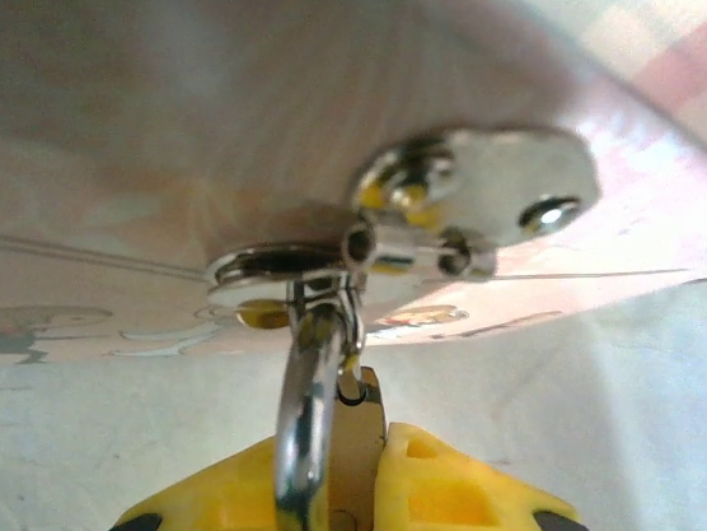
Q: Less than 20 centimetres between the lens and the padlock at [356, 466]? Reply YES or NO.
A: YES
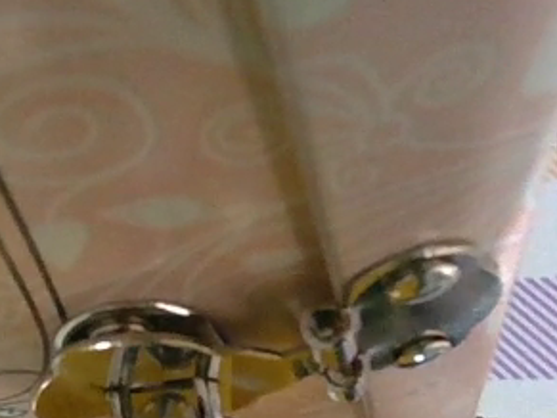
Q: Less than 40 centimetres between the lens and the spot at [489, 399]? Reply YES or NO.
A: NO
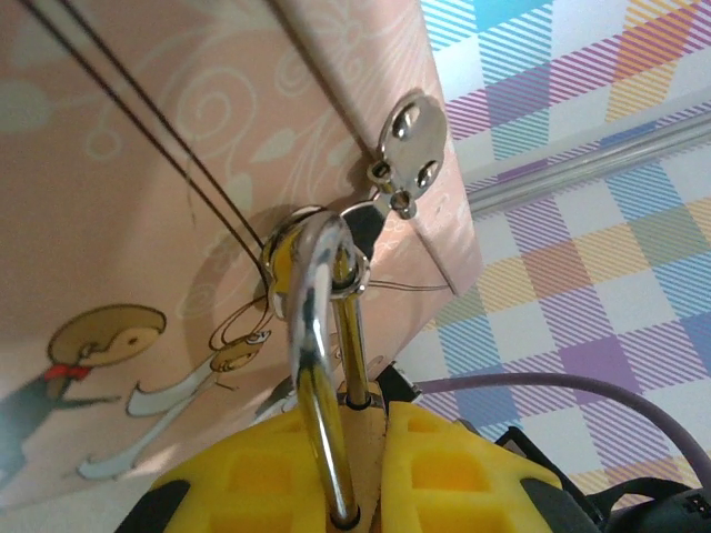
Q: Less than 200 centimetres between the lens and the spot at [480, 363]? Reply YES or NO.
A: YES
